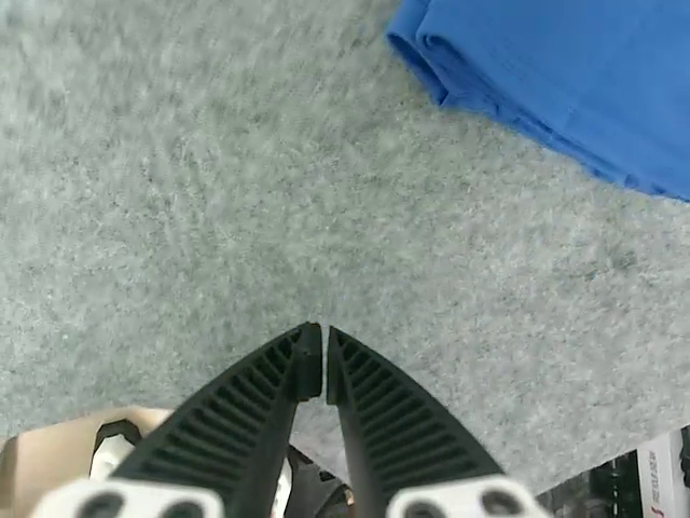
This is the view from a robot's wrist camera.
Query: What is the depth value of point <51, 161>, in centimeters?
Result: 22.0cm
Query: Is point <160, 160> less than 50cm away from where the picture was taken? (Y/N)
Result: Y
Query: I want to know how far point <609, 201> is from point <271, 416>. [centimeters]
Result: 21.6cm
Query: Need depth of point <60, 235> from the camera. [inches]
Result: 9.0in
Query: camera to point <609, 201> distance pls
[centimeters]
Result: 24.6cm
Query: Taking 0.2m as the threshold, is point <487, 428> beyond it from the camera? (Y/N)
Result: Y
